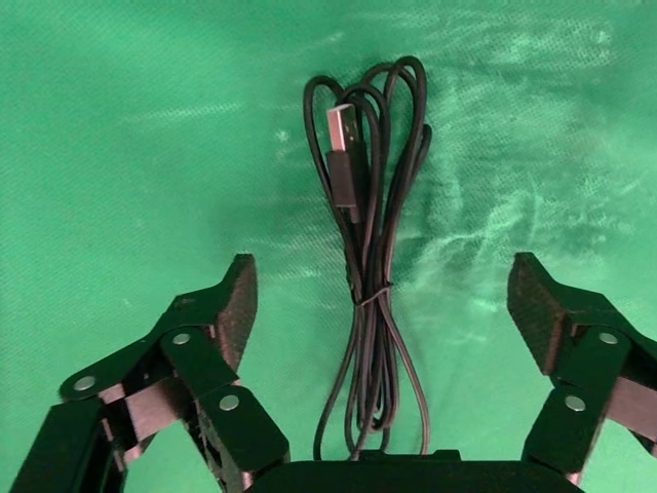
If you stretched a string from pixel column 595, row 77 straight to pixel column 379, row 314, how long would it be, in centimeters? 11cm or so.
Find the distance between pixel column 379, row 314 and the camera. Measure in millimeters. 168mm or so.
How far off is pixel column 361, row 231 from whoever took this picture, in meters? 0.16m, roughly.
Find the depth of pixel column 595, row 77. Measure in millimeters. Its depth is about 149mm.
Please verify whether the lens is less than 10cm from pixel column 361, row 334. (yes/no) no
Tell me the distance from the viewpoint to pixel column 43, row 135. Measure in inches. The depth is 6in.
